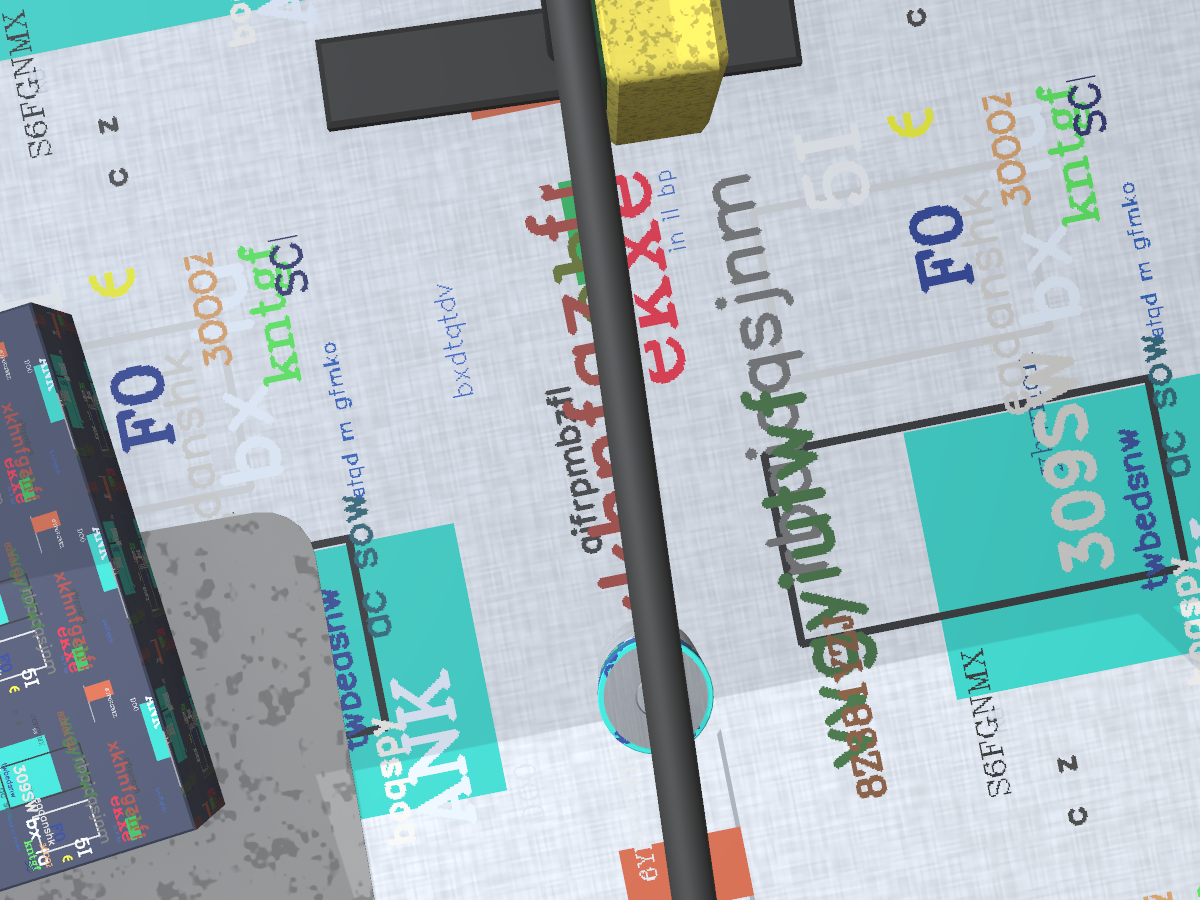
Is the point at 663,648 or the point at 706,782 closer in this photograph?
the point at 663,648

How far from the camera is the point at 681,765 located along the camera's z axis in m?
0.476

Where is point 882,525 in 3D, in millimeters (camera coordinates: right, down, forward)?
(95, 25, 917)

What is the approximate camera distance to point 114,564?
851 millimetres

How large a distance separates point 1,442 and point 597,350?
415mm

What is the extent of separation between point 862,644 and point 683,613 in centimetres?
6.1

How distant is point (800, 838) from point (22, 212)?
1.103 feet

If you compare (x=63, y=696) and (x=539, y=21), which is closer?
(x=63, y=696)

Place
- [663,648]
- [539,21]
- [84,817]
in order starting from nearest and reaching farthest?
[663,648], [84,817], [539,21]

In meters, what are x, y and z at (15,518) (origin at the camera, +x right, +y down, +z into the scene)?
(-0.182, 0.021, 0.849)

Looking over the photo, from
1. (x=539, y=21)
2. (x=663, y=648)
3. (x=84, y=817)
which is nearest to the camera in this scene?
(x=663, y=648)

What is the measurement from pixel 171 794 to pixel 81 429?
12.0cm

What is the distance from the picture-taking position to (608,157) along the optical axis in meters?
0.478

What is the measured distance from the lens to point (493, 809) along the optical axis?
3.005 feet

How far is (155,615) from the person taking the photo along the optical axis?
2.935 feet

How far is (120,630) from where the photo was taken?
33.40 inches

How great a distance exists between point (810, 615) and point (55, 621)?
9.84 inches

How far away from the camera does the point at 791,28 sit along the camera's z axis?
0.906 metres

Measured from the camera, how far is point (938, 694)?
916 millimetres

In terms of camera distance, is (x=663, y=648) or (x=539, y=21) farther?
(x=539, y=21)

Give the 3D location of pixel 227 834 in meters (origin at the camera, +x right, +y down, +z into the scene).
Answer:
(-0.125, 0.129, 0.915)

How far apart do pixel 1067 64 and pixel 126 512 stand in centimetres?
34.9

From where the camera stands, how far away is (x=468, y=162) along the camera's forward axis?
3.012ft
